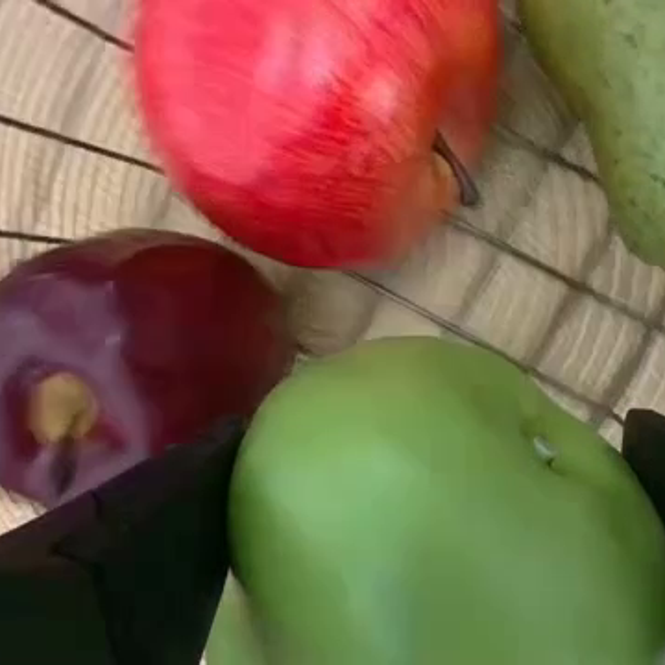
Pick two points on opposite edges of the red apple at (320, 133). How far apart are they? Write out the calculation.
Real size: about 7.4 cm
Endpoints: (150, 133), (484, 133)
Size in pixels = 484 - 150 = 334 px
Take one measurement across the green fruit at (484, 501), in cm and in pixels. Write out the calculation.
Real size: about 6.1 cm
Endpoints: (231, 501), (647, 501)
Size in pixels = 647 - 231 = 416 px
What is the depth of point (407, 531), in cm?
7.2
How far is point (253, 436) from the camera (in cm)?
8.9
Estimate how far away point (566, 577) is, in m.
0.072
